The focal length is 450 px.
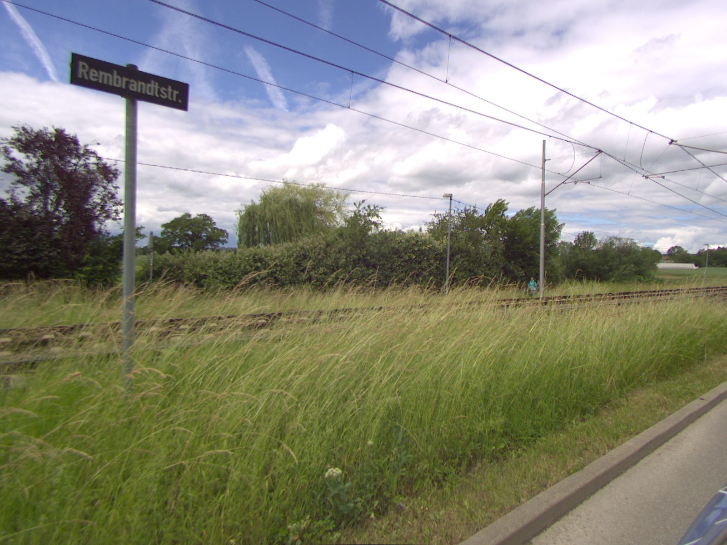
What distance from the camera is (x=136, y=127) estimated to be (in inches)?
129

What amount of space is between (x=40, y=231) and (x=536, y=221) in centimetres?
3250

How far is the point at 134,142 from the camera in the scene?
3.31 m

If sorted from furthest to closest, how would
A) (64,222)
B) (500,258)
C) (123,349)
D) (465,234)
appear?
(500,258)
(465,234)
(64,222)
(123,349)

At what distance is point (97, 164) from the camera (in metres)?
17.9

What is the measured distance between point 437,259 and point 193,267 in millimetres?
15805

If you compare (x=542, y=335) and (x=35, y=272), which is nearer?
(x=542, y=335)

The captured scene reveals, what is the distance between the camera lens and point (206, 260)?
20.6 metres

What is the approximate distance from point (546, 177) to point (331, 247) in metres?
12.7

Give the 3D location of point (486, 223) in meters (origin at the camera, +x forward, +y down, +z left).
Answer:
(36.03, -3.81, -9.90)

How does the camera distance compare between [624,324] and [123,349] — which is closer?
[624,324]

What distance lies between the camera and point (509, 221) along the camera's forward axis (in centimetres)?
3457

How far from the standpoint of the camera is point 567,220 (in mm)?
35635

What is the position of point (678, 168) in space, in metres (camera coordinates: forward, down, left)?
(20.42, -4.62, -14.48)

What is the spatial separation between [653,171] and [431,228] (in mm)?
13454

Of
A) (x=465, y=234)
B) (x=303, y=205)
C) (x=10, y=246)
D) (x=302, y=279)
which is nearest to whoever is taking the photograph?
(x=10, y=246)

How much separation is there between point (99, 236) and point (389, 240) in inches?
618

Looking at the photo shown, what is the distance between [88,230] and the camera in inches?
691

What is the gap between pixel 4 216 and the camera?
53.8 ft

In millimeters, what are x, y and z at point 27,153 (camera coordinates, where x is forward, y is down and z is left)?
(16892, -4251, 12440)

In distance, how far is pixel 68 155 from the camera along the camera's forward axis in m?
17.6

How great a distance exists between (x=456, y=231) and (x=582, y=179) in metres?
10.1
